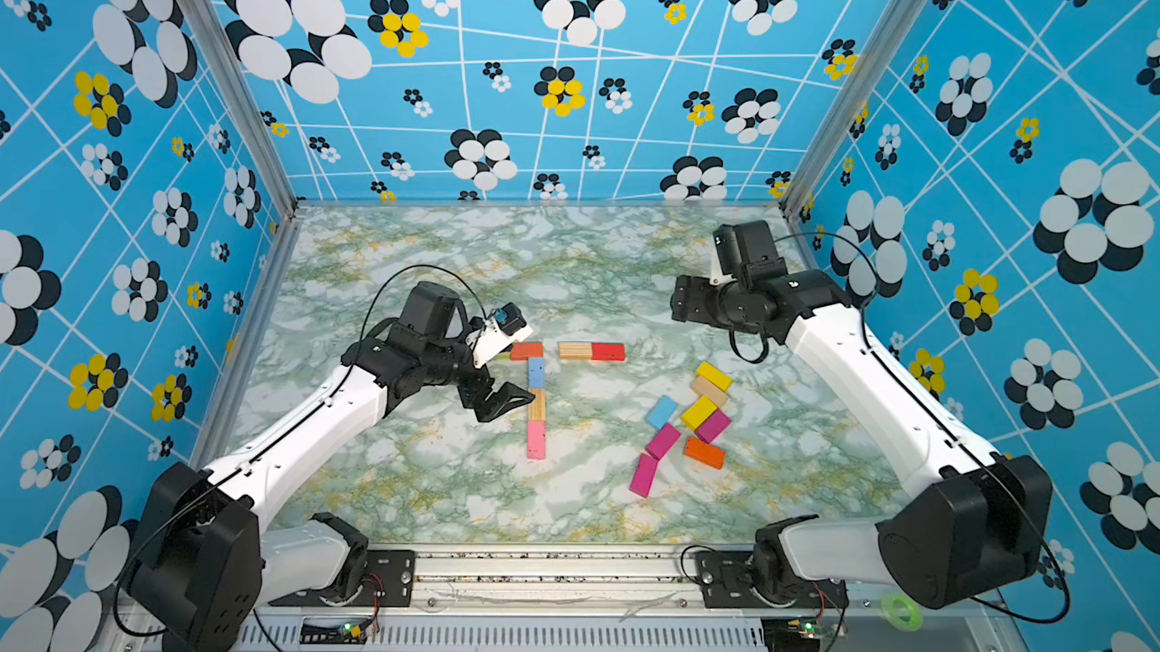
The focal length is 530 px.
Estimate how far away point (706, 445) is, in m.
0.877
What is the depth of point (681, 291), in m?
0.760
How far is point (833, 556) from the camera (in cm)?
56.6
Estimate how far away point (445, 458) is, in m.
0.866
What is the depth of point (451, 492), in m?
0.833
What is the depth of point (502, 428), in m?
0.896
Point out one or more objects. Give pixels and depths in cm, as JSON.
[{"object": "pink block", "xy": [536, 431], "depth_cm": 88.5}, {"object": "natural wood block", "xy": [713, 393], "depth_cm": 92.0}, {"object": "orange block", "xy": [693, 447], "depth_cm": 87.9}]
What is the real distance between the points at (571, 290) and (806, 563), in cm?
58.6
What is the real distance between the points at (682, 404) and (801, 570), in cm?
31.5
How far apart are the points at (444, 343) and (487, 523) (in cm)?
32.5
